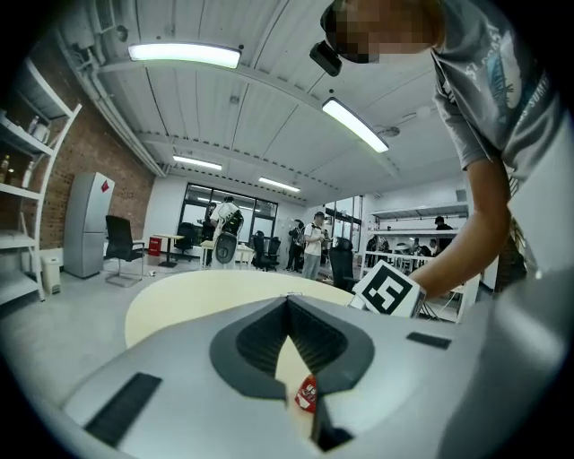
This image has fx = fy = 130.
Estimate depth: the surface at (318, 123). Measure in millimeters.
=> About 1856 mm.
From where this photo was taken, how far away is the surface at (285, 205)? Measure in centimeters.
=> About 570.8 cm.
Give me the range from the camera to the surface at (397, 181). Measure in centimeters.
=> About 272.4 cm.
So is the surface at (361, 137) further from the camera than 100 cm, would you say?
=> Yes.
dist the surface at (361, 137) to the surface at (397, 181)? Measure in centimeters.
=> About 206.8 cm.
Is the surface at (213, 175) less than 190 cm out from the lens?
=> No.
